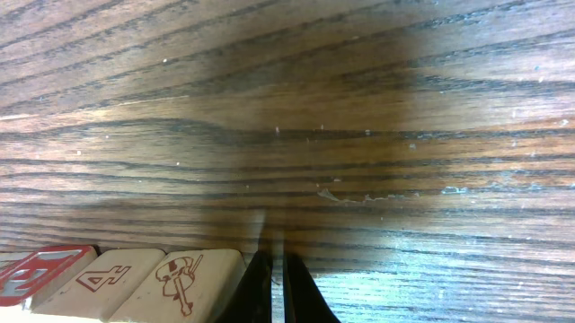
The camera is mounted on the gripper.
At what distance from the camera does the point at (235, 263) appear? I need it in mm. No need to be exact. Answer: Roughly 94mm
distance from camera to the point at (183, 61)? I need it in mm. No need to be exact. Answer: Roughly 80mm
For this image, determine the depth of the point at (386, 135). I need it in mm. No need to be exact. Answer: Roughly 75mm
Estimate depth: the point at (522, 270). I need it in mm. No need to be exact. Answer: Roughly 80mm
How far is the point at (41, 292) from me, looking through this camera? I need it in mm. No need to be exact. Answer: Roughly 92mm
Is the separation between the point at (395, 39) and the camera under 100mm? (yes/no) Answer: Yes
